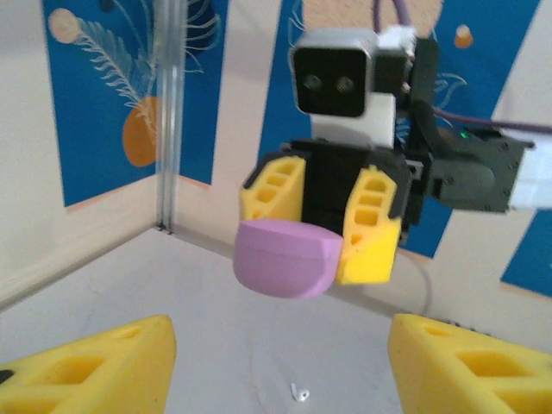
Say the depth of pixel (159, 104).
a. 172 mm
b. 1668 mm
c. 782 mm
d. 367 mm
c
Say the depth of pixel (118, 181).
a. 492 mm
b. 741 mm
b
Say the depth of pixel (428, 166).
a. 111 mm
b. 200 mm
b
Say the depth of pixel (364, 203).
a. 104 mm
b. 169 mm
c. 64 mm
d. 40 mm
b
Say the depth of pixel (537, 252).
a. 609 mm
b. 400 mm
a
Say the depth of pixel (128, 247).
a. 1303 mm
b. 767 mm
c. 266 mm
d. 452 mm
b
